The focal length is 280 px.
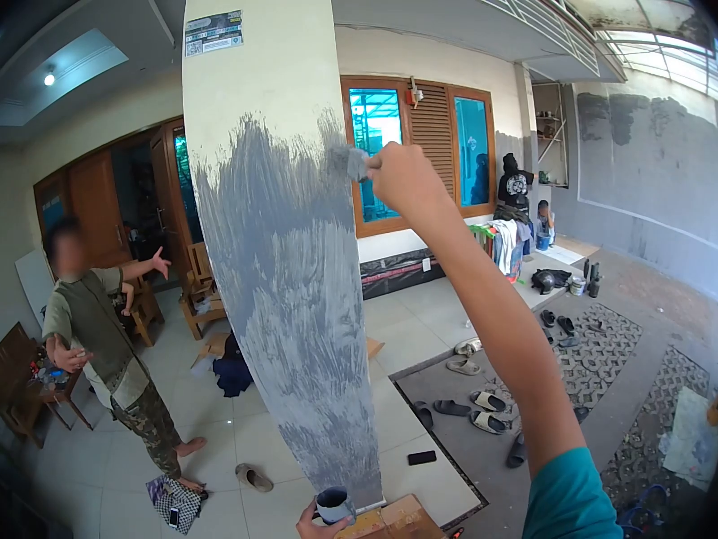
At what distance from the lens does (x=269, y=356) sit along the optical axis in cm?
50.3

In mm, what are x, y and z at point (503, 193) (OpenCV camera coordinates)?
(1687, -885, 2828)

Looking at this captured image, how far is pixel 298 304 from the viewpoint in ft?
1.603

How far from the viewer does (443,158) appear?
2679 mm

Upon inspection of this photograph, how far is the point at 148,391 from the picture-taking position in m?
0.910

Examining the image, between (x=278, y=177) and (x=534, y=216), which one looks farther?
(x=534, y=216)

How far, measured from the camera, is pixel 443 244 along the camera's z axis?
248 millimetres

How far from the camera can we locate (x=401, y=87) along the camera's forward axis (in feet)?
7.349

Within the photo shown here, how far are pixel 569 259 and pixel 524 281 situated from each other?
4.114 ft

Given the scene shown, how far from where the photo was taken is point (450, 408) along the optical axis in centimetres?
158.8

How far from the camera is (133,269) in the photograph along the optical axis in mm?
1111

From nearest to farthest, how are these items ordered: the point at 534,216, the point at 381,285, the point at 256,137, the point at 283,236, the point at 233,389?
the point at 256,137, the point at 283,236, the point at 233,389, the point at 381,285, the point at 534,216

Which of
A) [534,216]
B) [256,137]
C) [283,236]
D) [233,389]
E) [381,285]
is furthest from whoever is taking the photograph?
[534,216]

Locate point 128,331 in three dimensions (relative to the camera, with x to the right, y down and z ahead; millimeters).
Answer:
(-2189, 592, 1888)

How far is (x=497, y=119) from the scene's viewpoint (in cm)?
264.7

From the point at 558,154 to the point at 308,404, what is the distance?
17.573 ft

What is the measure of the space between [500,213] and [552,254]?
5.306ft

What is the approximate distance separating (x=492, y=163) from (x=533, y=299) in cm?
166.7

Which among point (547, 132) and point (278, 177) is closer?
point (278, 177)

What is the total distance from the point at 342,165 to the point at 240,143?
0.165 metres

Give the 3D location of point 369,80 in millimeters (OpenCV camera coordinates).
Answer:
(102, -1769, 2149)

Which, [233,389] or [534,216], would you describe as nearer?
[233,389]

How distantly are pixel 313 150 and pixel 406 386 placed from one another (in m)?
1.810
